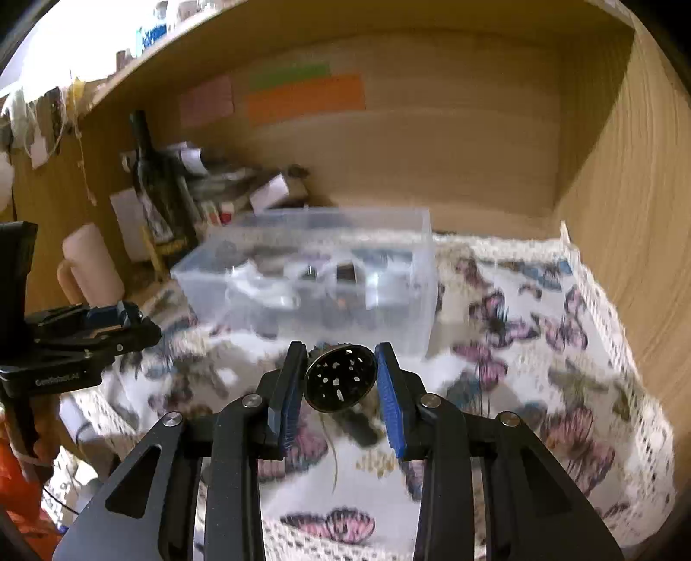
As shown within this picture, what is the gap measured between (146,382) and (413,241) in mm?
382

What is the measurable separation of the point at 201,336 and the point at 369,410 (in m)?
0.195

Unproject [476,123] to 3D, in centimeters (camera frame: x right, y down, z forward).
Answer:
(20.2, -23.9, 30.0)

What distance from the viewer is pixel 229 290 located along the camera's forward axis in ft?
0.762

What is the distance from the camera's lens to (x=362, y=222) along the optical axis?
34.3 cm

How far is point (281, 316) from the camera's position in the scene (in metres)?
0.235

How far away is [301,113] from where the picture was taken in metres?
0.365

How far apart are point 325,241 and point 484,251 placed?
0.767 feet

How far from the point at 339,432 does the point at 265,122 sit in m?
0.464

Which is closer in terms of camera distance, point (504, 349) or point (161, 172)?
point (504, 349)

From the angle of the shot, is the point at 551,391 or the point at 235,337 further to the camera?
the point at 235,337

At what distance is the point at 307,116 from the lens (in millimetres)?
367

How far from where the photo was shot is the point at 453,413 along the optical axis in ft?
0.227

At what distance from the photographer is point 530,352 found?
7.67 inches

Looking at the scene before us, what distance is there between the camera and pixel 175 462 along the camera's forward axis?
49 millimetres

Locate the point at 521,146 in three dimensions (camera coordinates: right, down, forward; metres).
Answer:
(0.276, -0.211, 0.293)

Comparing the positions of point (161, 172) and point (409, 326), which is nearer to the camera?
point (409, 326)
